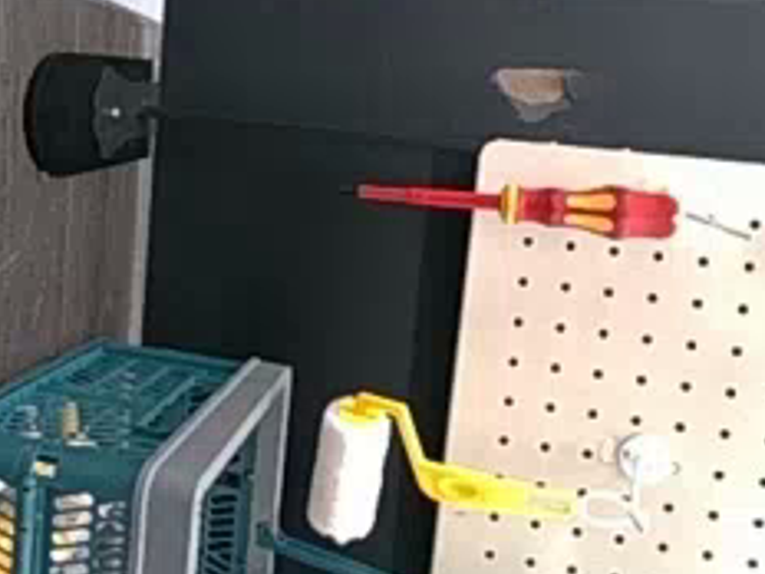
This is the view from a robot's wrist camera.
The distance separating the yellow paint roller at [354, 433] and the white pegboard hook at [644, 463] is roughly 22 cm.
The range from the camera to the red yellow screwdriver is 41 cm.
